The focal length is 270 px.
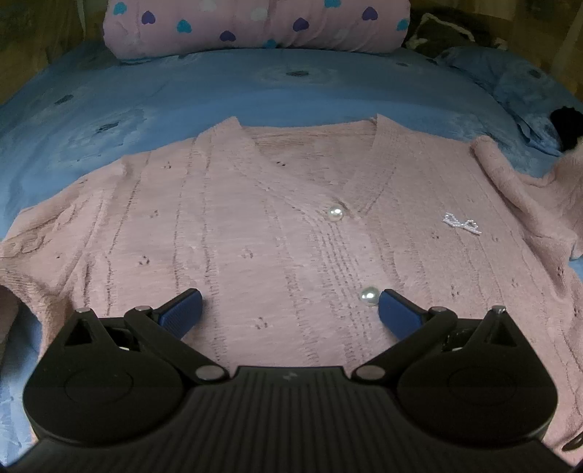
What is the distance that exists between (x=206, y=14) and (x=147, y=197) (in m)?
0.60

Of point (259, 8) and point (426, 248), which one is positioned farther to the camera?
point (259, 8)

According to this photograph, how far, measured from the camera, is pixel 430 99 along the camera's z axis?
0.43 m

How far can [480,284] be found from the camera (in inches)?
6.58

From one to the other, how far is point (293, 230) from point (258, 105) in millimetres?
226

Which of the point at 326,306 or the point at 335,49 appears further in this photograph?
the point at 335,49

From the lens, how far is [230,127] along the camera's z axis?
273 millimetres

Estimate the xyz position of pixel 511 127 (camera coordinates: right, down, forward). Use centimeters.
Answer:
(45.1, -21.1, 39.5)

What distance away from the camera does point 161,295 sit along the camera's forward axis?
0.516 feet

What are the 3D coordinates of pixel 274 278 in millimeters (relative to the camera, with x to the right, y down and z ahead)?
(-12, 31, 171)

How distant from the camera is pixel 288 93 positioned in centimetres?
37.2

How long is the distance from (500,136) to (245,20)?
2.078 ft

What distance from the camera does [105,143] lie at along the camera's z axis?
284 mm

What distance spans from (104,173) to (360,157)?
0.26 meters

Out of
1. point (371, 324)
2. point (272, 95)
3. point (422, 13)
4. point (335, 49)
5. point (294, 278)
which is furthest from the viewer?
point (422, 13)

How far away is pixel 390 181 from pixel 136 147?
0.28 meters

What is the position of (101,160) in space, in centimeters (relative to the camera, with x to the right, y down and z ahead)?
(-22.8, -8.2, 25.8)

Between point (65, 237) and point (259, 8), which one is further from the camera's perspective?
point (259, 8)

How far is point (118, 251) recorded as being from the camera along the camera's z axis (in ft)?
0.57

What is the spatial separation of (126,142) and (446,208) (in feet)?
1.20

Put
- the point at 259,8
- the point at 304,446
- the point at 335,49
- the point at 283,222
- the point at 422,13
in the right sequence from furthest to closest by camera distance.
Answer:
the point at 422,13
the point at 335,49
the point at 259,8
the point at 283,222
the point at 304,446

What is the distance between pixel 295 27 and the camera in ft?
1.84

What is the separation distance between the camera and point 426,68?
0.64 meters
